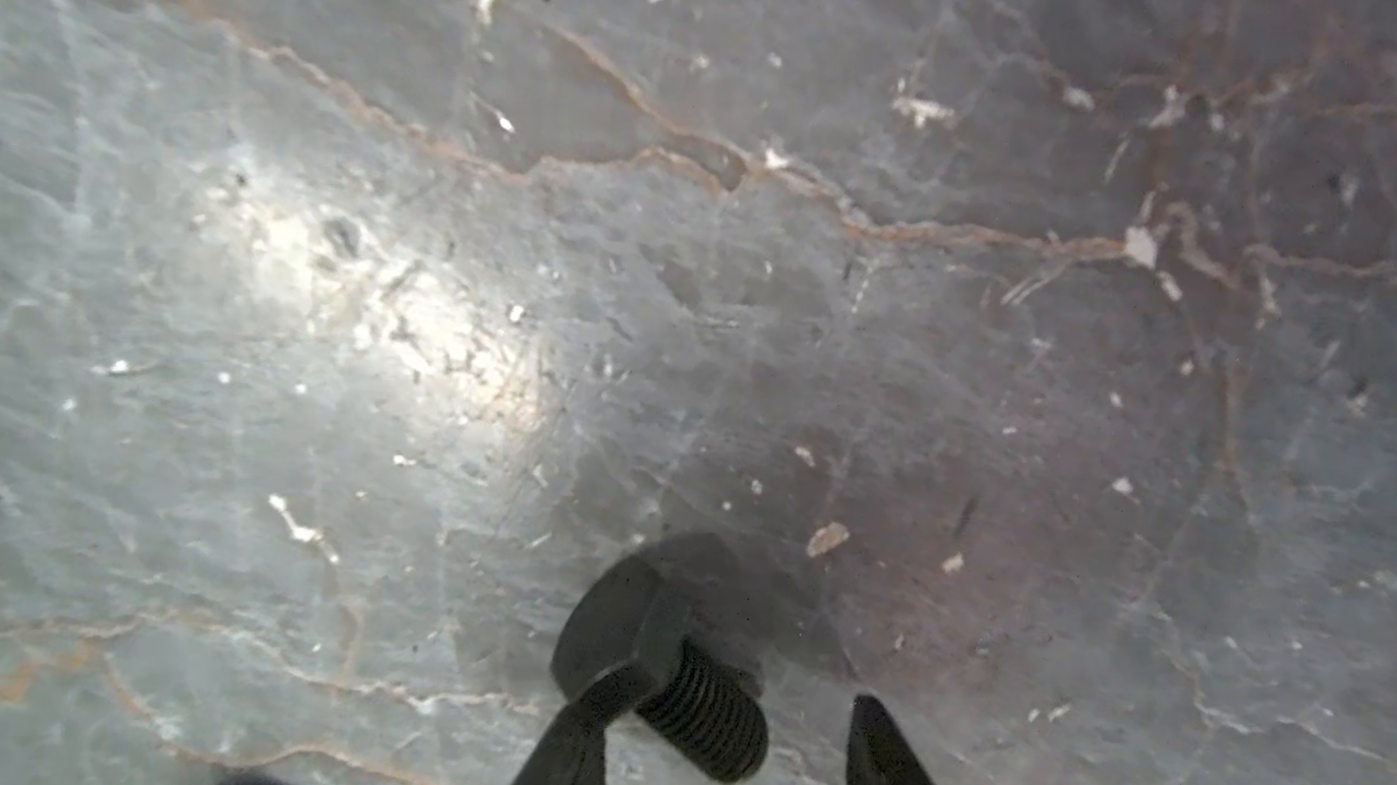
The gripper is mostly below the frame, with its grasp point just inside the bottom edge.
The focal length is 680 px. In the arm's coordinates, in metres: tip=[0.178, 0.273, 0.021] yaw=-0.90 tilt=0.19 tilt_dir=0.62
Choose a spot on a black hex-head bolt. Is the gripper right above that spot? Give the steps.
Black hex-head bolt: at (724, 731)
Where the gripper would land: (716, 749)
Error right in the image ≈ 0.002 m
Error up in the image ≈ 0.002 m
Image right, in the arm's axes = (cos(yaw), sin(yaw)) = (cos(-0.90), sin(-0.90)) = (0.622, -0.783)
Image up, in the arm's axes = (-sin(yaw), cos(yaw)) = (0.783, 0.622)
Move = error right · image right + error up · image up = 0.002 · (0.622, -0.783) + 0.002 · (0.783, 0.622) = (0.003, 0.000) m
Goal = tip + move = (0.178, 0.273) + (0.003, 0.000) = (0.181, 0.273) m
Length of the move = √(0.003² + 0.000²) = 0.003 m
Lined up (within 0.02 m)? 0.003 < 0.02, so yes
